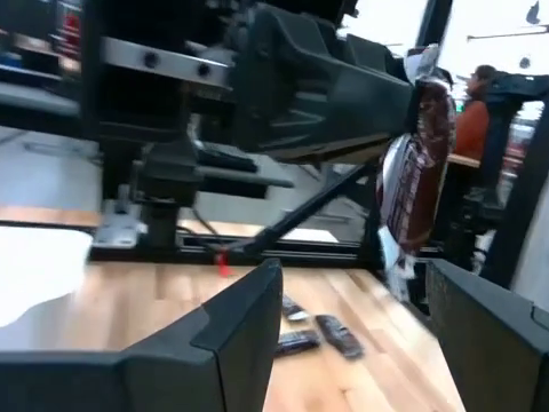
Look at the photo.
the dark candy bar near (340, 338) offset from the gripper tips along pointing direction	26.8 cm.
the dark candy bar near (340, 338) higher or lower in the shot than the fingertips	Lower.
